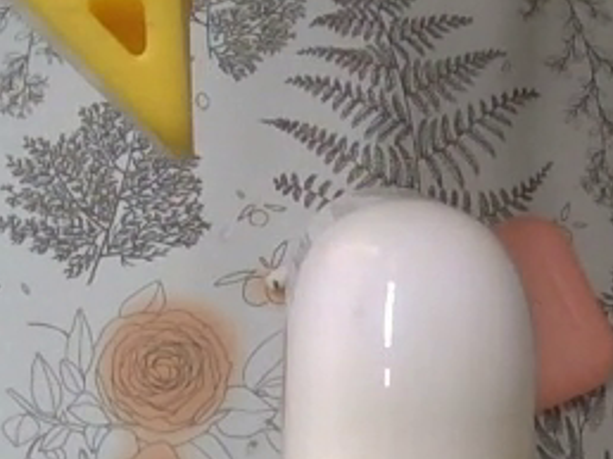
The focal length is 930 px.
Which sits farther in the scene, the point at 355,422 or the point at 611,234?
the point at 611,234

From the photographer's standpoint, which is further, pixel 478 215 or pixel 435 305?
pixel 478 215

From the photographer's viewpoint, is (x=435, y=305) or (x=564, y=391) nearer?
(x=435, y=305)

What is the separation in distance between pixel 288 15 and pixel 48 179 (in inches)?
4.03

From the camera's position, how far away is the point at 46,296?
28.2cm

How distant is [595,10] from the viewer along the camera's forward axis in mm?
356

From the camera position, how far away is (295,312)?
0.084 meters

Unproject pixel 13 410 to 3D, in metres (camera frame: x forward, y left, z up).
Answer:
(0.268, 0.082, -0.051)

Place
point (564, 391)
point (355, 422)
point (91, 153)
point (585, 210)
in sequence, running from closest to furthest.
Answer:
point (355, 422), point (564, 391), point (91, 153), point (585, 210)

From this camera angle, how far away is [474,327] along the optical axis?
0.249ft

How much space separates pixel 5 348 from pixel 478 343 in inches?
8.81

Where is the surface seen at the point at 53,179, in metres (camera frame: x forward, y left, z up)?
(0.295, 0.078, 0.016)

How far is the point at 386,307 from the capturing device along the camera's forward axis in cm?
7.6

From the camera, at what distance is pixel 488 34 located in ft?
1.126

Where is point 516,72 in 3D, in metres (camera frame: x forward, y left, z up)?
(0.339, -0.078, 0.058)

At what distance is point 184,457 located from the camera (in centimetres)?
27.0

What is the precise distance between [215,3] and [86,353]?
13.1 centimetres

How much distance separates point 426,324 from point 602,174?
272 mm

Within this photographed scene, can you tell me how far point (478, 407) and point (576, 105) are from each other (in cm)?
28.3

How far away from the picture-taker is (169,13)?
8.9 centimetres

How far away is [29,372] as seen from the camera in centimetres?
27.2

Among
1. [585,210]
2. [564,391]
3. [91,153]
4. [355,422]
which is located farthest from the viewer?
[585,210]
